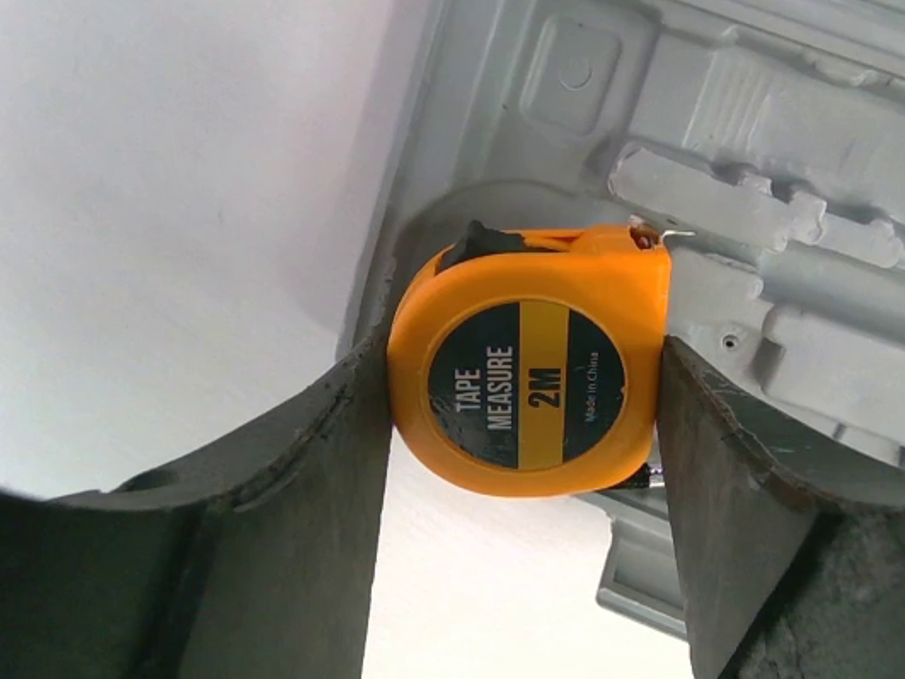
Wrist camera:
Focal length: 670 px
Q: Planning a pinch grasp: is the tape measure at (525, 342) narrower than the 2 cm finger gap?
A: Nope
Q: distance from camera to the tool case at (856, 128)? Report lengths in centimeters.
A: 15.4 cm or so.
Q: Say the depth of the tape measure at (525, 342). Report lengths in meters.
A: The tape measure at (525, 342) sits about 0.132 m away.
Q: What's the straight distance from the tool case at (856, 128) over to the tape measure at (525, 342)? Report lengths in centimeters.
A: Straight line: 9.3 cm.
